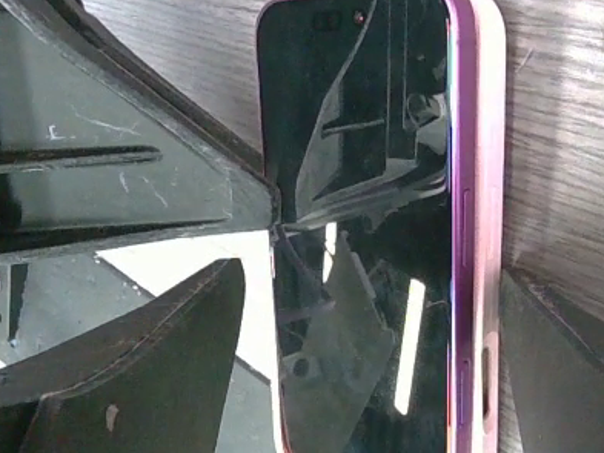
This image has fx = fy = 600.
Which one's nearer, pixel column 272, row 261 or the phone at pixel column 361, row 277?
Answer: Should be the phone at pixel column 361, row 277.
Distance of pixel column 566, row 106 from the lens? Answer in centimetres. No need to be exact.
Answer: Approximately 13 centimetres.
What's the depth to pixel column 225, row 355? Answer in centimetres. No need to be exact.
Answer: Somewhere near 14 centimetres.
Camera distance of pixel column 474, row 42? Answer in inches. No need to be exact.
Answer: Approximately 5 inches.
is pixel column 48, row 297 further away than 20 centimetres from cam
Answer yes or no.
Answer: Yes.
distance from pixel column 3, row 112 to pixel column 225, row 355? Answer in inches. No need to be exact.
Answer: Approximately 3 inches.
